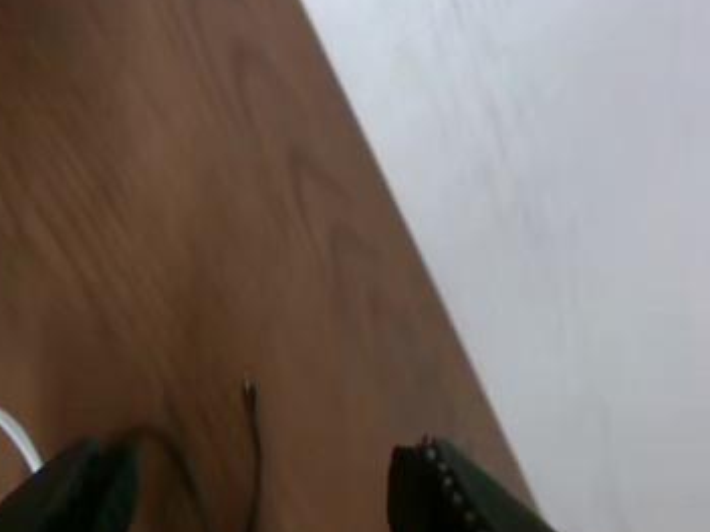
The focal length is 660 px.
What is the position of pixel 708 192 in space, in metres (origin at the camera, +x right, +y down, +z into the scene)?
(0.285, -0.061, 0.574)

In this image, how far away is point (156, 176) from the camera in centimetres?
47.6

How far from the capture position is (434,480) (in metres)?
0.092

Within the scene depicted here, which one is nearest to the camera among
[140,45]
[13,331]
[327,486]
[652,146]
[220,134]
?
[13,331]

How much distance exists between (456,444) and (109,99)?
63.6 centimetres

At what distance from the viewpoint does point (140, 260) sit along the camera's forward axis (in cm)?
46.6

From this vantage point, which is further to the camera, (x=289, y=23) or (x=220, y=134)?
(x=289, y=23)

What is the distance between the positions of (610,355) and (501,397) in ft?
0.636

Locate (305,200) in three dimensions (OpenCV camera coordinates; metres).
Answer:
(-0.048, -0.062, 0.618)

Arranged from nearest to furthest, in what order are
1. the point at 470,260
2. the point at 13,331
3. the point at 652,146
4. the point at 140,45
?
the point at 13,331
the point at 140,45
the point at 652,146
the point at 470,260

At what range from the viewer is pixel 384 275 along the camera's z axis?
72.9 centimetres

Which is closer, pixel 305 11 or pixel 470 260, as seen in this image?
pixel 305 11

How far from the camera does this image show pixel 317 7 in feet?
1.962

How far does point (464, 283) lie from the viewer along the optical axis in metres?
0.787

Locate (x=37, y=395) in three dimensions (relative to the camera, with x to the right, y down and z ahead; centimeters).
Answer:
(-20.7, 8.5, 40.5)

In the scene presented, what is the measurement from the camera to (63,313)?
41.7 cm

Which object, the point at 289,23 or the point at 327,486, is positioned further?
the point at 327,486

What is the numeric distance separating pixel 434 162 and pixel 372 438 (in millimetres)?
300

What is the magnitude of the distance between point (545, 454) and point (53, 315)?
2.529ft

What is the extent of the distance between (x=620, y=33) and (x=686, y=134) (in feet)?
0.330

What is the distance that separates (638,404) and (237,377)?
0.499 metres

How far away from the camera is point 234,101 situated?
53.9cm

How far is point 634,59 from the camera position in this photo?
0.518m
